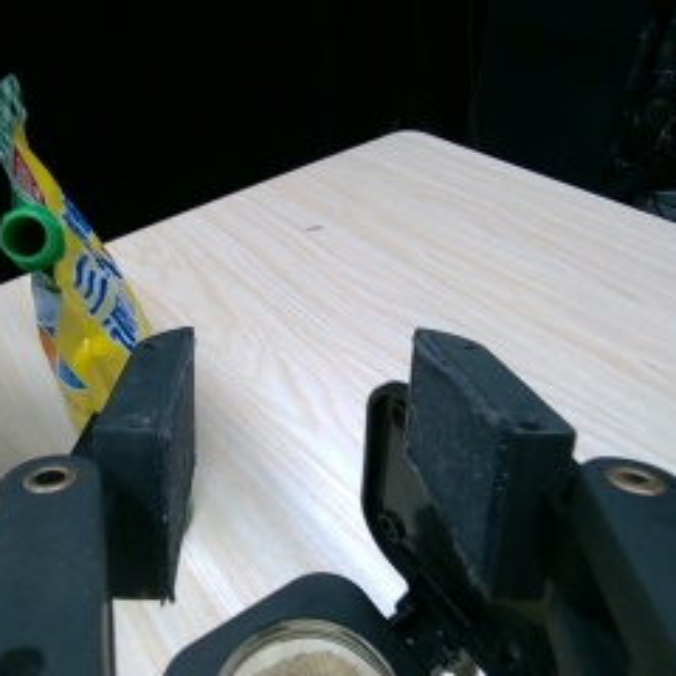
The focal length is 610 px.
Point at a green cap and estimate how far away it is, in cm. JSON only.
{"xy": [32, 229], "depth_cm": 20.1}
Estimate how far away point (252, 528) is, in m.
0.32
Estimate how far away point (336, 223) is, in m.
0.54
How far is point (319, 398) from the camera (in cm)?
38.1
